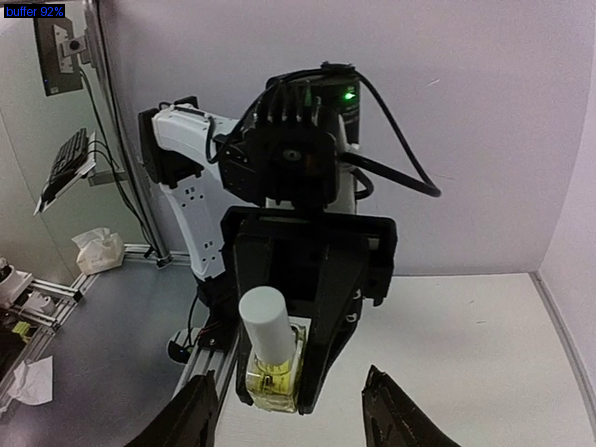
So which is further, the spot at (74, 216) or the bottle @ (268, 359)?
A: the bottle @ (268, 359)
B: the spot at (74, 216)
B

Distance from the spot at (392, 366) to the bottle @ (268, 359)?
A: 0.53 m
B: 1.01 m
A

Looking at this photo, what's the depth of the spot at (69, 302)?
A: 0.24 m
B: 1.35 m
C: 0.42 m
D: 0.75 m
D

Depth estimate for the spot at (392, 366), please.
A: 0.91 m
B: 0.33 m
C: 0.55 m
C

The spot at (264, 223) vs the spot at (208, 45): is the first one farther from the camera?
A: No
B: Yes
A

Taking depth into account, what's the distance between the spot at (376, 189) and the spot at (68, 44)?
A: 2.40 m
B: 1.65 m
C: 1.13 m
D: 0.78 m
D

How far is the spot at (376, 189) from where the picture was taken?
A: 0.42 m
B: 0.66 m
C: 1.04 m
B

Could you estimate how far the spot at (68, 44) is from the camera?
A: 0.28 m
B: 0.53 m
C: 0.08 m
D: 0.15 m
B

